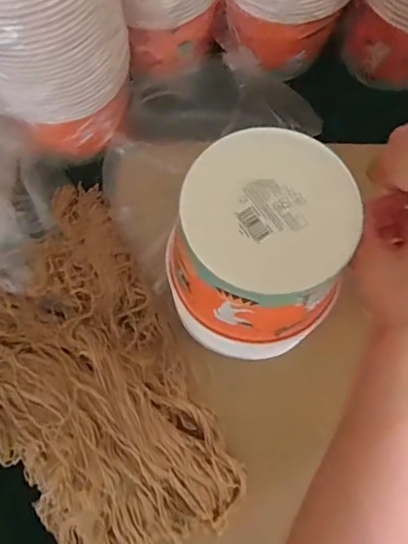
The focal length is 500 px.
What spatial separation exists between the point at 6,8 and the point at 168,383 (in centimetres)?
39.4

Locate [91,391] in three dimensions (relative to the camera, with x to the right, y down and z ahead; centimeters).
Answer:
(-11.5, 11.9, 52.0)

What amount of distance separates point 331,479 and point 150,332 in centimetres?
25.7

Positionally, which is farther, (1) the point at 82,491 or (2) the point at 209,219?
(1) the point at 82,491

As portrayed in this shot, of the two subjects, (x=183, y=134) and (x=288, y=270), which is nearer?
(x=288, y=270)

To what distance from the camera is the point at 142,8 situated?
0.517 metres

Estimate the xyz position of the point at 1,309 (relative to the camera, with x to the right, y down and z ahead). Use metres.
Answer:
(-0.234, 0.043, 0.575)

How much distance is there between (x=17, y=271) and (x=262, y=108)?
346 millimetres

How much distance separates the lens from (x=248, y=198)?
1.231 feet

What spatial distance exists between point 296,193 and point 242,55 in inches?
14.28

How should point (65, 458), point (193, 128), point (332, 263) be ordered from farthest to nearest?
point (193, 128)
point (65, 458)
point (332, 263)

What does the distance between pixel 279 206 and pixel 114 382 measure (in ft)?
0.871

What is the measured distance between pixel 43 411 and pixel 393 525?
1.043 ft

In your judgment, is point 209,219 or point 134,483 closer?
point 209,219

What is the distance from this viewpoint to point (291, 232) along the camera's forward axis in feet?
1.213

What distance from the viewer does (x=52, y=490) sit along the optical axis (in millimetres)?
509

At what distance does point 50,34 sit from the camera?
40.7cm

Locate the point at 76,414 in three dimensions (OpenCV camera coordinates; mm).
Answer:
(-128, 139, 516)

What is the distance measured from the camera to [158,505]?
53.7 cm

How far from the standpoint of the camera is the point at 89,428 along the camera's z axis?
51.8 centimetres

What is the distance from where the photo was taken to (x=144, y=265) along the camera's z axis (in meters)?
0.601

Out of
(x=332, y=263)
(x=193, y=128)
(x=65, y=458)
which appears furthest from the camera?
(x=193, y=128)

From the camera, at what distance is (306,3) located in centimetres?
53.5
